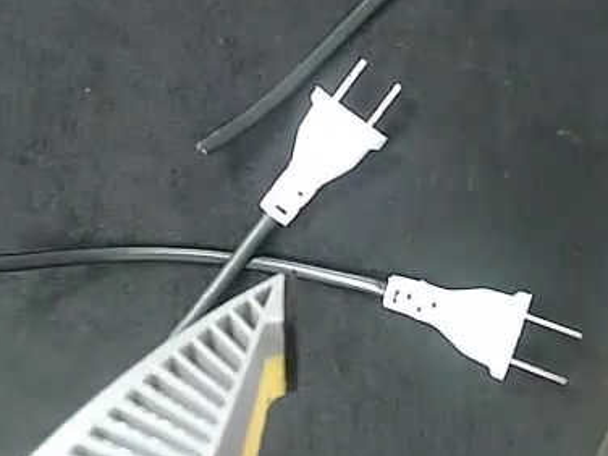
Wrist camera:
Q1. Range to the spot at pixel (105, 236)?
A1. 22.3 centimetres

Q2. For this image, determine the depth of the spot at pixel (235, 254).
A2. 21.3 centimetres

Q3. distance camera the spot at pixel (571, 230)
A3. 20.1 centimetres

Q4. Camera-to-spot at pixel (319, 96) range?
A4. 20.3 centimetres

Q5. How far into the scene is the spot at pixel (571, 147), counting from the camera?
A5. 20.2 centimetres

